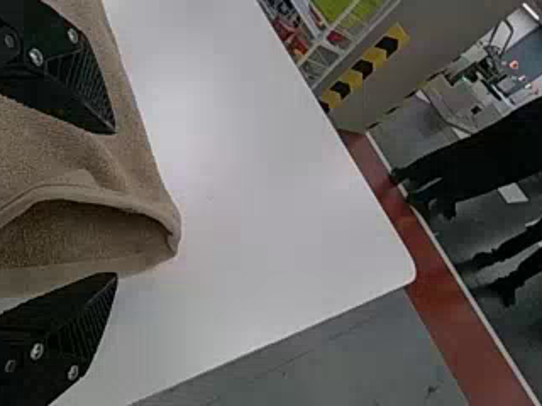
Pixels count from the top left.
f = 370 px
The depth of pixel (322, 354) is 146 centimetres.
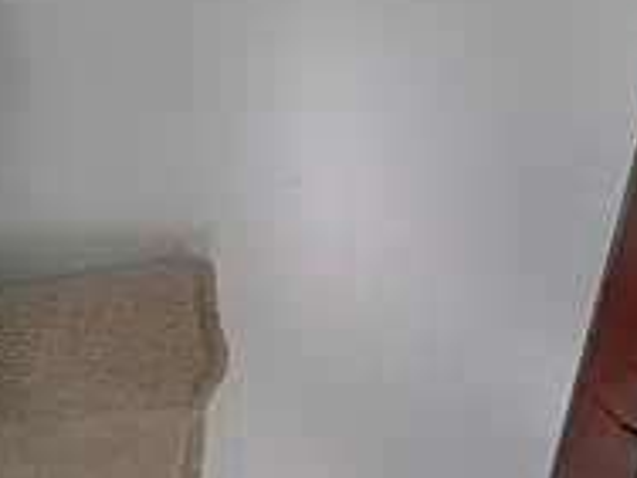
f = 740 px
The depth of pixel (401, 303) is 43 centimetres.
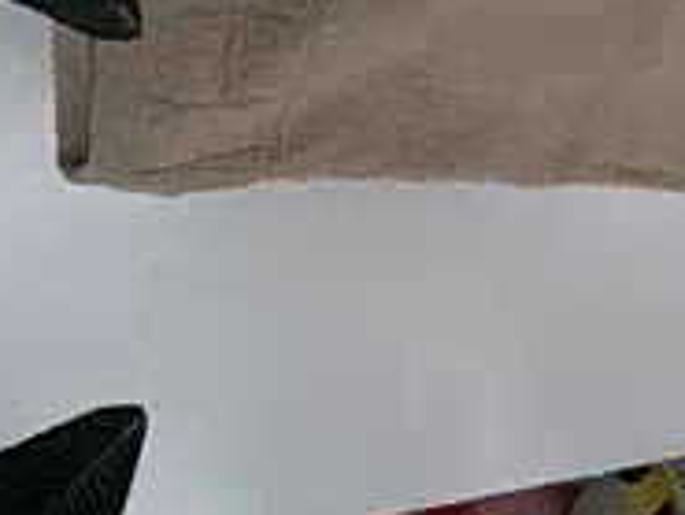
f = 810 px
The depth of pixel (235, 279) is 42 centimetres.
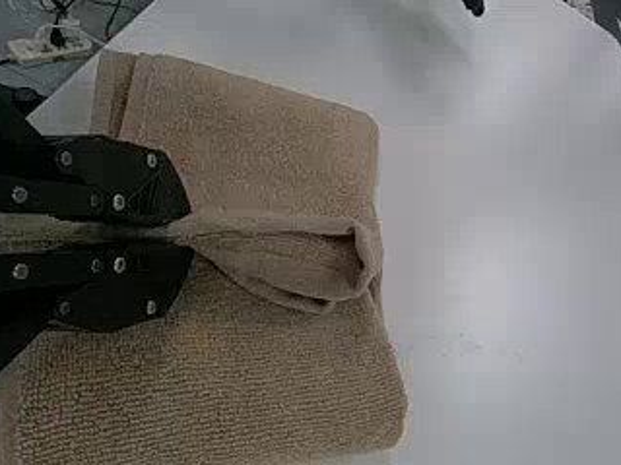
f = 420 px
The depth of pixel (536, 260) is 35 centimetres.
